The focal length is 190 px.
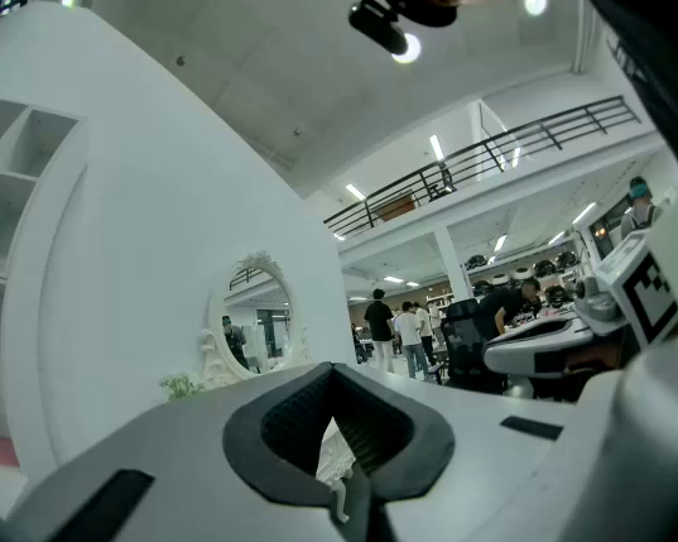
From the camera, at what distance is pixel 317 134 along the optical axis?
13.325 ft

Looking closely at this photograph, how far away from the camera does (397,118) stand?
136.44 inches

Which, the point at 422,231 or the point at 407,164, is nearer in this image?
the point at 422,231

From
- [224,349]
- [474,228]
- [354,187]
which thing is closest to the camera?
[224,349]

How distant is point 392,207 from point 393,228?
1.716 ft

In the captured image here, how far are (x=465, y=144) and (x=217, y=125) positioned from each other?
541.5cm

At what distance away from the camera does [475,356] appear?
140.1cm

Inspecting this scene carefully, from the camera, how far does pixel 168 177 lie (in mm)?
698

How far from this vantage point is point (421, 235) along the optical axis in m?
2.983

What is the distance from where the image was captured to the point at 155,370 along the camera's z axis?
0.486 meters

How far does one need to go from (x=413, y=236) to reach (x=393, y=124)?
8.814ft

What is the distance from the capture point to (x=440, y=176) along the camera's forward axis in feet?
10.177

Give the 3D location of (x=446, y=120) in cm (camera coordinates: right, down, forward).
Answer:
(246.9, -338.3, 340.3)

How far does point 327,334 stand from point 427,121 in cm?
469.9

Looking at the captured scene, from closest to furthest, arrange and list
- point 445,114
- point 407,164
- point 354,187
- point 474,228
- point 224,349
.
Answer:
1. point 224,349
2. point 474,228
3. point 445,114
4. point 407,164
5. point 354,187

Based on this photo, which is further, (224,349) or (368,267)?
(368,267)

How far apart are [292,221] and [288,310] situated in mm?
670

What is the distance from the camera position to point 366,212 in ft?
11.936

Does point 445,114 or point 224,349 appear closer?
point 224,349

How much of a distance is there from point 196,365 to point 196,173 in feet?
3.227

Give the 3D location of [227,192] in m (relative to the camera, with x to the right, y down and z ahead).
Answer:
(-0.652, -0.470, 0.982)

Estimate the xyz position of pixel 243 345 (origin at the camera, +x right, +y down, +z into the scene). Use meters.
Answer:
(-0.459, 0.361, 0.818)

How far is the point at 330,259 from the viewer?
1.656 metres
